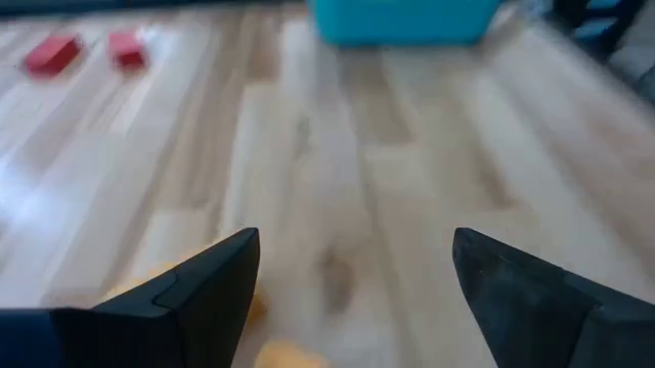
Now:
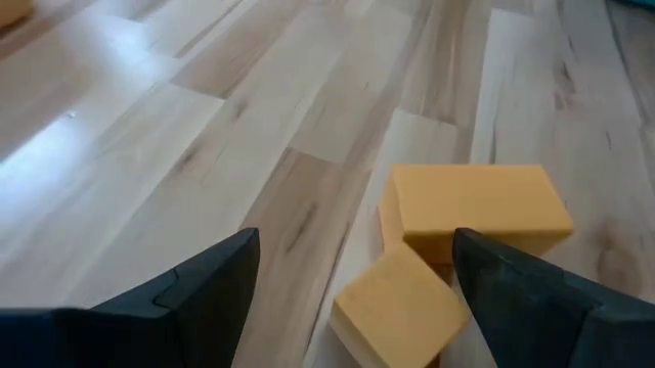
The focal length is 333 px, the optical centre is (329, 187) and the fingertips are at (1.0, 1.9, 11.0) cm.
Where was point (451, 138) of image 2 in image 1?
[202, 222]
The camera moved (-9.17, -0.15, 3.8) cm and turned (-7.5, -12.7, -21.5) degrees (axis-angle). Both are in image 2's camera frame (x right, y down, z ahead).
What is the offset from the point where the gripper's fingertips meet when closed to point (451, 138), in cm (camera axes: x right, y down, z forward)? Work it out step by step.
In image 1: (202, 222)
Lens distortion: small
Without the rotation = (202, 222) rotated by (7.5, 12.7, 21.5) degrees = (284, 145)
Disparity in x = 284 - 451 = -167 px
Pixels from centre = 284 - 329 = -45 px
Depth = (focal length · move right - pixels from centre · move ahead) / disparity = (333 · (-9.17) - (-45) · 3.8) / (-167) = (-3053.61 - (-171)) / (-167) = -2882.61 / (-167) = 17.3 cm
Right of the camera = (x - centre x) · depth / focal length = (451 - 329) · 17.3 / 333 = 6.3 cm
Down from the camera = (y - centre y) · depth / focal length = (138 - 187) · 17.3 / 333 = -2.5 cm
Offset = (right, down, depth) - fingertips = (6.3, -2.5, 17.3) - (1.0, 1.9, 11.0) = (5.3, -4.4, 6.3) cm
Between the fingers? no
